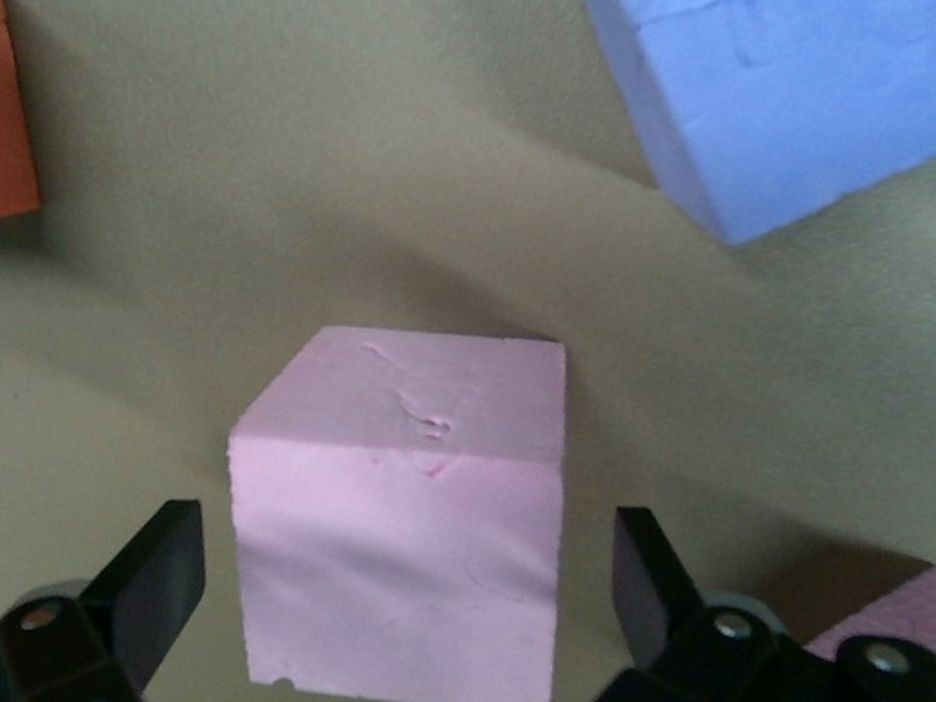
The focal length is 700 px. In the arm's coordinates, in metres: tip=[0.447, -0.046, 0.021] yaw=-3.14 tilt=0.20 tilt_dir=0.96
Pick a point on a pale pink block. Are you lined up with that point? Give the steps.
Pale pink block: pixel (397, 484)
Where the gripper would land: (409, 540)
Gap right in the picture ~ 0.004 m
Gap up in the picture ~ 0.033 m
Picture right, in the arm's axes = (cos(yaw), sin(yaw)) = (cos(-3.14), sin(-3.14)) = (-1.000, -0.002)
Picture up, in the arm's axes = (-sin(yaw), cos(yaw)) = (0.002, -1.000)
Move = gap right * picture right + gap up * picture up = 0.004 * (-1.000, -0.002) + 0.033 * (0.002, -1.000) = (-0.004, -0.033) m
New position = tip + move = (0.447, -0.046) + (-0.004, -0.033) = (0.443, -0.079) m
Length of the move = sqrt((-0.004)**2 + (-0.033)**2) = 0.033 m
Lined up (within 0.02 m)? 0.033 >= 0.02, so no
